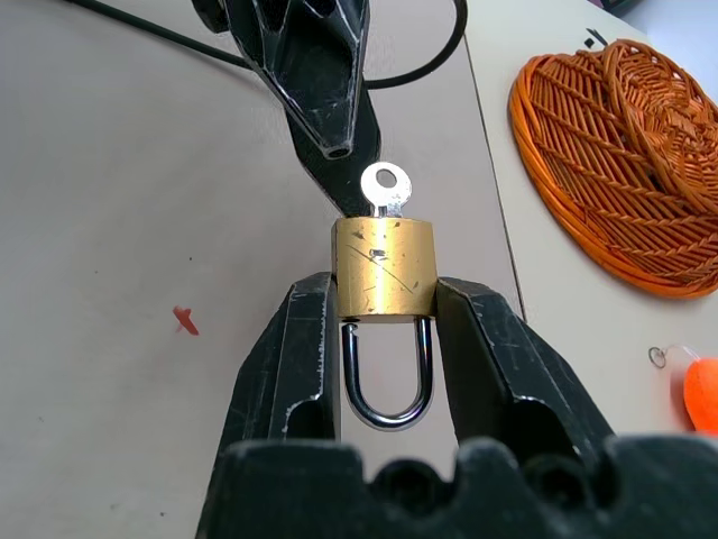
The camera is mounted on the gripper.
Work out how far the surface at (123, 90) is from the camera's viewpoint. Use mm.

237

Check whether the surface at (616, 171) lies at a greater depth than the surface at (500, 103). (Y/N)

N

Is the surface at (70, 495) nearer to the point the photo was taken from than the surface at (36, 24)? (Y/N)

Y

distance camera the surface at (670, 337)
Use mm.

374

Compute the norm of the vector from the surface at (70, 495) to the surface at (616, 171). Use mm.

406

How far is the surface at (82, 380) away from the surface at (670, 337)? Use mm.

428

